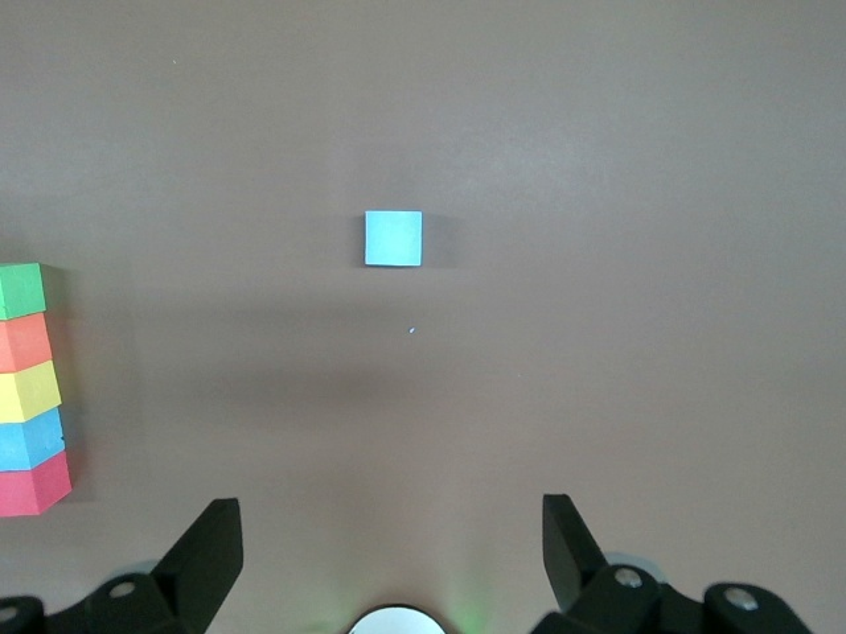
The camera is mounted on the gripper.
### If the image is rotated 180 degrees, which side of the light blue block at pixel (391, 231) does the yellow block at pixel (28, 390) end up on: left or right?
Right

### If the orange block at pixel (24, 344) is the target, which direction of camera turn would correct the aim, left or right?
Left

### Reading the picture as a north-up map, is the light blue block at pixel (391, 231) further north than the orange block at pixel (24, 344)?
Yes

### With x increasing rightward in the image, would sorting the list [the yellow block at pixel (28, 390), the light blue block at pixel (391, 231)] by ascending x leave it unchanged?
Yes

### Moving your eyes upward from the bottom of the picture, which do you hit first: the light blue block at pixel (391, 231) or the yellow block at pixel (28, 390)?
The yellow block

